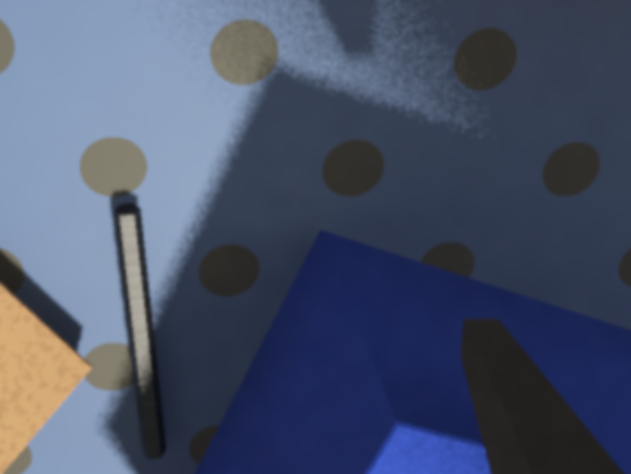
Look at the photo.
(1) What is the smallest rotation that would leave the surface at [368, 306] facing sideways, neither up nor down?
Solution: approximately 0°
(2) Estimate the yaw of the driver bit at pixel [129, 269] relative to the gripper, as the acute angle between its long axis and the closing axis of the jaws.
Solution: approximately 89°
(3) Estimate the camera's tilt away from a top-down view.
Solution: approximately 33°
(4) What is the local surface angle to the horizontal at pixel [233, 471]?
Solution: approximately 90°
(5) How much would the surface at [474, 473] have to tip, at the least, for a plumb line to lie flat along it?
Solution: approximately 90°
